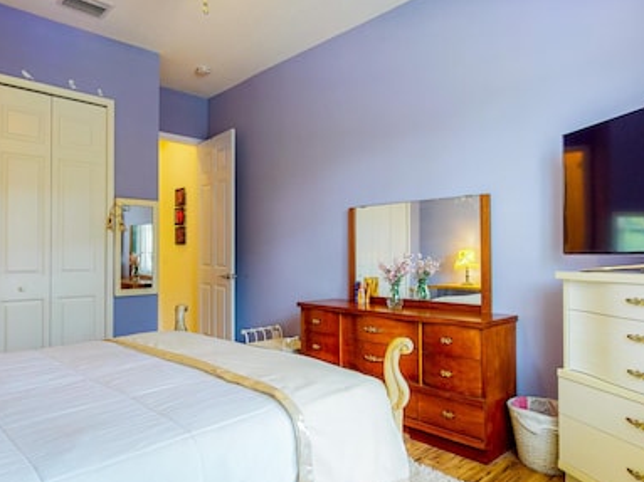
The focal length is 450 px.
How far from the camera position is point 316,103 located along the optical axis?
12.6 ft

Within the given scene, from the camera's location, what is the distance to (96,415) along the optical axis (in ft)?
3.80

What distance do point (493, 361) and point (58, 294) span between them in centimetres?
290

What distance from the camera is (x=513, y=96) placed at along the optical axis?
2.79m

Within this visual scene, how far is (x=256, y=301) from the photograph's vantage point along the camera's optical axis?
4340mm

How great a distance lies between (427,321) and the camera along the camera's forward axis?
263cm

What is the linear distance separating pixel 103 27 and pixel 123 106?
0.58 m

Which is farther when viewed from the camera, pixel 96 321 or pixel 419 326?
pixel 96 321

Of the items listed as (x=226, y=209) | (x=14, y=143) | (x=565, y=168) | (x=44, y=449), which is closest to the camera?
(x=44, y=449)

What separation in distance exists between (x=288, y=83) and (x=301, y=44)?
374mm

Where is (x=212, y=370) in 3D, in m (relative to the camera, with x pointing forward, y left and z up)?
(1.61, 0.41, -0.47)

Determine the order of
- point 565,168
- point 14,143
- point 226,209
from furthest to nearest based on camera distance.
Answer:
point 226,209 → point 14,143 → point 565,168

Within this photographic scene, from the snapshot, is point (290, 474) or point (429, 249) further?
point (429, 249)

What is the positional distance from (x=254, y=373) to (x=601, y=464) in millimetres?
1530

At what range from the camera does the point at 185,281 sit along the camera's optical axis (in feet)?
17.3

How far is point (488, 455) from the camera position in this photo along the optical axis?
2.49 metres

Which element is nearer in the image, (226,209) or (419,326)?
(419,326)

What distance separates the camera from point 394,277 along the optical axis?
3138 mm

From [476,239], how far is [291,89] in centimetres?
211

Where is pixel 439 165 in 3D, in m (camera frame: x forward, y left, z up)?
(3.09, -0.74, 0.49)

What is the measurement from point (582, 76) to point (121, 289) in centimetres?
332

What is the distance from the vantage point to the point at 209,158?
4533 millimetres

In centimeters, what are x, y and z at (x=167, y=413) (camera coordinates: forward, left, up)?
(120, 43, -48)
